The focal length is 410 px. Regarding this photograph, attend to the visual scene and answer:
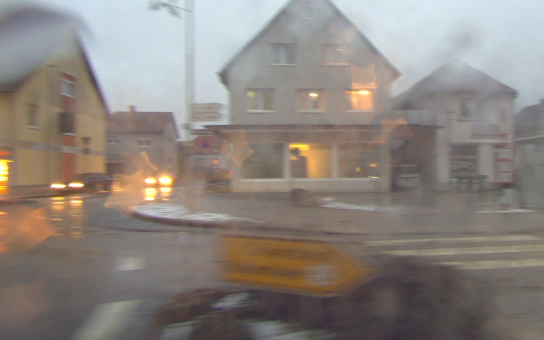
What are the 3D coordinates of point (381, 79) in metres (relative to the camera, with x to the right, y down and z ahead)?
(6.90, -5.45, 25.07)

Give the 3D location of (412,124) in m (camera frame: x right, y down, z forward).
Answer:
(8.67, -2.68, 24.51)

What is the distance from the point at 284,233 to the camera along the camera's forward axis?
922 cm

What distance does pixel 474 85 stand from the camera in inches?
1020

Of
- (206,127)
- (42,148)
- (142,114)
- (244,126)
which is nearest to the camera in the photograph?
(206,127)

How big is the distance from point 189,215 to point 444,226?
6.43 meters

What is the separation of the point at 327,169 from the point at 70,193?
48.2 ft

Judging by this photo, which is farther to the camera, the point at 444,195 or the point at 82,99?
the point at 82,99

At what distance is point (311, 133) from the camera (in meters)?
25.4

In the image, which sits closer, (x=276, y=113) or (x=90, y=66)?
(x=276, y=113)

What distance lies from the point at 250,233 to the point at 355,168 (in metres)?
17.5

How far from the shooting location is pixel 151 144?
56.6 meters

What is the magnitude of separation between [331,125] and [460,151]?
9.27 meters

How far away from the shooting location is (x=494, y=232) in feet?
28.1

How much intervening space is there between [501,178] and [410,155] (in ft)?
59.1

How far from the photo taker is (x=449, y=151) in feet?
82.3

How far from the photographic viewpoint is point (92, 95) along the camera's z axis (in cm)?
3717

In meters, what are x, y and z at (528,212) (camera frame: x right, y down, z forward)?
(7.15, 1.14, 10.72)

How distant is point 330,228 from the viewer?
931 centimetres

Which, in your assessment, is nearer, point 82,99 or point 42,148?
point 42,148

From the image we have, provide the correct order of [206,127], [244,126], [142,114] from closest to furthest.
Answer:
[206,127] → [244,126] → [142,114]

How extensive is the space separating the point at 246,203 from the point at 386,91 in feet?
48.0

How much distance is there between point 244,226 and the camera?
966 centimetres
